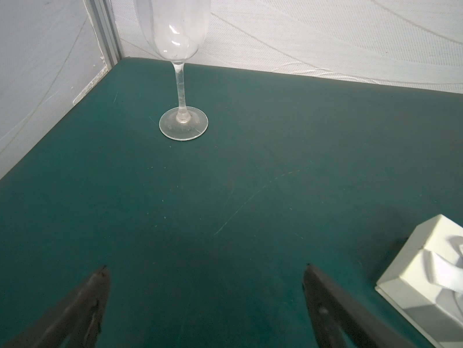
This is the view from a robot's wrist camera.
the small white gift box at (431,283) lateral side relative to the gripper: right
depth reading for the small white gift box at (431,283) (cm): 12.7
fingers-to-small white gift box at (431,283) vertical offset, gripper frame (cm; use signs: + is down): 3.3
